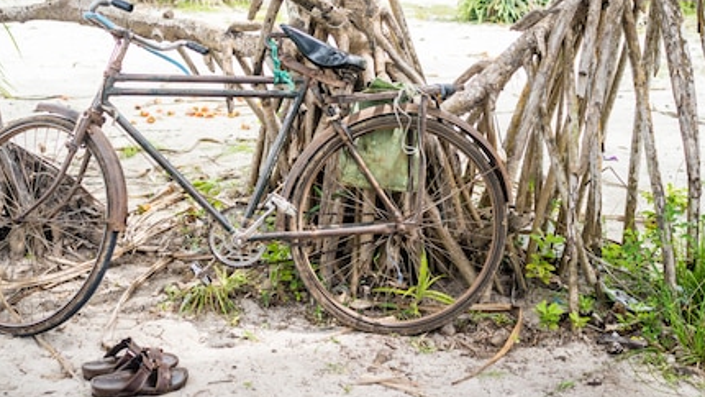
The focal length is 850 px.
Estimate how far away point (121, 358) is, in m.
2.609
